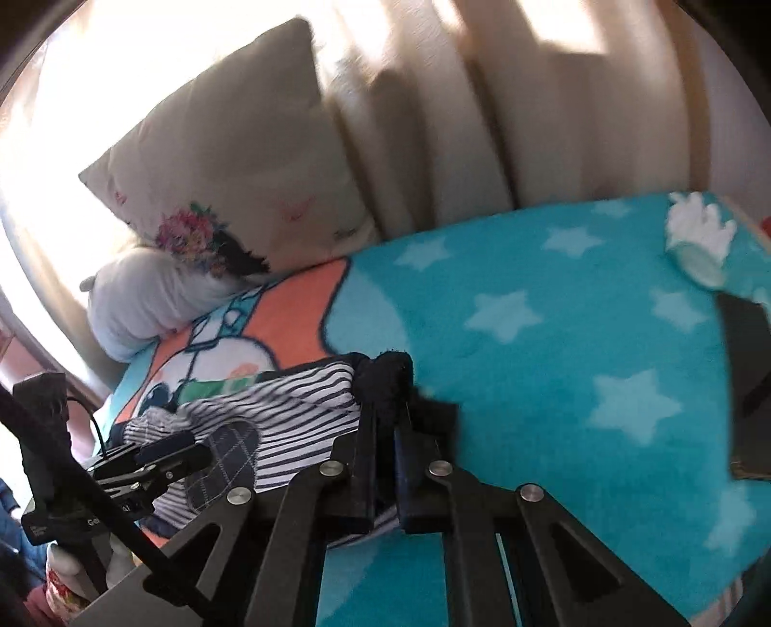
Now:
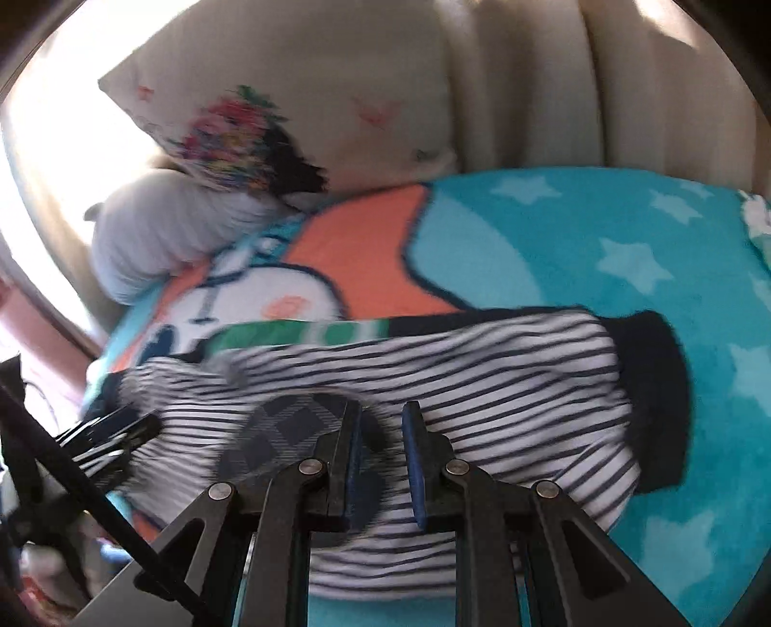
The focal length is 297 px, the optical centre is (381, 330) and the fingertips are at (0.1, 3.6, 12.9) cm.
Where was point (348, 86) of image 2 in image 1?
[268, 193]
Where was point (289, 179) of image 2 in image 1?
[240, 265]
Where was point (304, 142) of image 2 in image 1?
[245, 239]
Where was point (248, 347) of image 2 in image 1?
[203, 398]
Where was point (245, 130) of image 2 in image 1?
[200, 233]
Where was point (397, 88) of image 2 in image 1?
[308, 186]
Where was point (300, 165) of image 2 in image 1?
[246, 257]
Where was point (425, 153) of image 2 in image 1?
[343, 232]
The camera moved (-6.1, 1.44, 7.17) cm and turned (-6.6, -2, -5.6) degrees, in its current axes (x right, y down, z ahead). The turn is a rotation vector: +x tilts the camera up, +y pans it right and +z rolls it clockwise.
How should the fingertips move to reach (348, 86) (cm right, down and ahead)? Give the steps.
Match in image 1: (268, 193)
Lens distortion: too large to triangulate
Depth ~ 17.7 cm
Right of the camera ~ -2.6 cm
Down from the camera ~ -19.6 cm
Offset = (right, down, depth) - fingertips = (-2.6, -19.6, 17.7) - (0.1, 3.6, 12.9) = (-2.7, -23.2, 4.8) cm
Between the fingers? no
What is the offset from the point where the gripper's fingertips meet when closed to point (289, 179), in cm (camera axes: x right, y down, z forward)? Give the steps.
Match in image 1: (240, 265)
Lens distortion: too large to triangulate
Depth ~ 27.1 cm
Right of the camera ~ -9.6 cm
Down from the camera ~ -15.9 cm
Offset = (right, down, depth) - fingertips = (-9.6, -15.9, 27.1) - (0.1, 3.6, 12.9) = (-9.7, -19.5, 14.2) cm
Between the fingers? no
